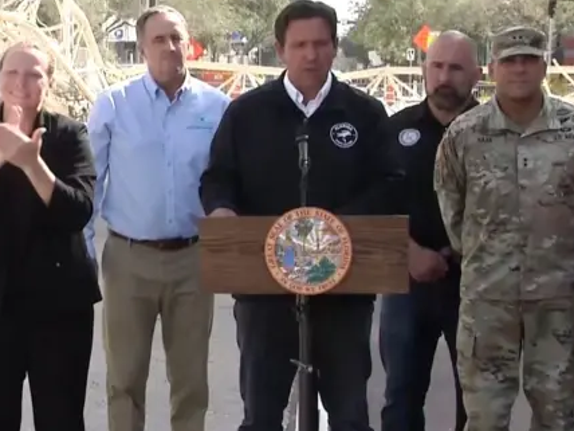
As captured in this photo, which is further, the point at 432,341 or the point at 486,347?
the point at 432,341

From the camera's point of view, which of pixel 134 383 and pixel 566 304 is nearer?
pixel 566 304

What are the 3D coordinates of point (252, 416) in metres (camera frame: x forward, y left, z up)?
(4.32, 0.13, -0.75)

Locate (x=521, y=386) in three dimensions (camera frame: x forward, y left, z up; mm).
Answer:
(4656, -947, -690)

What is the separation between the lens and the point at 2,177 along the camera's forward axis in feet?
14.4

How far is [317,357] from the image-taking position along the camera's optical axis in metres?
4.28

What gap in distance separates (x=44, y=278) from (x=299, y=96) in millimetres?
1195

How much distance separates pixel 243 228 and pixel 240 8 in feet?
235

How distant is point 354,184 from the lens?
14.1 feet

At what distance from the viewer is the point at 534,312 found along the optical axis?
435 centimetres

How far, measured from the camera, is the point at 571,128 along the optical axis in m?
4.38

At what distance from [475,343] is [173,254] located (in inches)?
56.0

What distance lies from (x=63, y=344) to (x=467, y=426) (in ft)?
5.29

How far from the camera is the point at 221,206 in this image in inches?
167

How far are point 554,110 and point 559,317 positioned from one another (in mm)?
793

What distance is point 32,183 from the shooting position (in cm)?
431

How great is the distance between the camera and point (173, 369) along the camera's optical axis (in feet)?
17.1

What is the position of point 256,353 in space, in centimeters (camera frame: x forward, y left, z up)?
(429, 11, -51)

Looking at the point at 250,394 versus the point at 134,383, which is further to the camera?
the point at 134,383

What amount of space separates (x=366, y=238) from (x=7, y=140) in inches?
53.3

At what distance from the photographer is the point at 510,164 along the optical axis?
4349 millimetres
